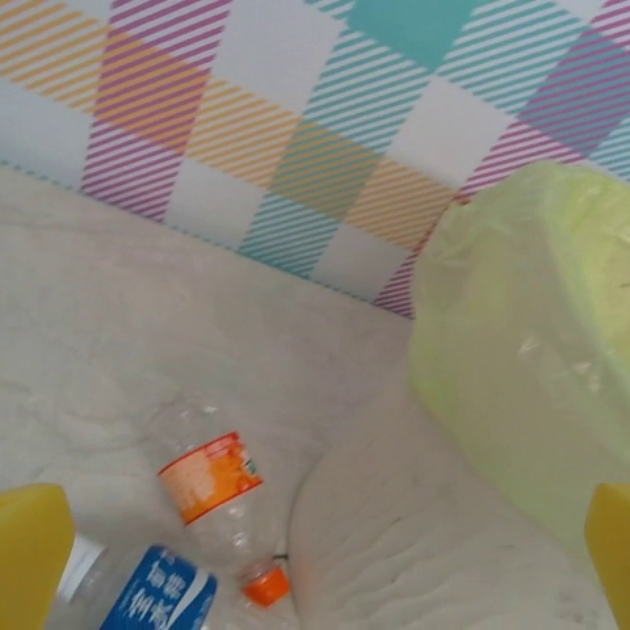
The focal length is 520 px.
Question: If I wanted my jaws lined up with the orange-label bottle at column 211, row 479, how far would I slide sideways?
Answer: My estimate is 0.076 metres to the left.

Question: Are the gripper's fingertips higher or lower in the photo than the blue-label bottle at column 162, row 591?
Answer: The gripper's fingertips are higher in the photo.

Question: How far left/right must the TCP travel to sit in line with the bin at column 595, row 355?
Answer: Close to 0.083 metres to the right.

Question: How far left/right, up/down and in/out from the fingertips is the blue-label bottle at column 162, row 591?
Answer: Move 0.088 metres to the left, 0.181 metres down and 0.115 metres forward.

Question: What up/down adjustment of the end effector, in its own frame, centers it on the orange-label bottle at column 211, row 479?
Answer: For the arm to point straight at the orange-label bottle at column 211, row 479, its up/down shift in the gripper's frame is 0.176 metres down.

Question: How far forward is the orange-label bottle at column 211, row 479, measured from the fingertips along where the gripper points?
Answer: About 0.193 metres, forward only.

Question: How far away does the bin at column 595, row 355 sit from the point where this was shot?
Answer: Roughly 0.159 metres.

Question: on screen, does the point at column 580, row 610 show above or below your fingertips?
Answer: The point at column 580, row 610 appears below the fingertips in the picture.

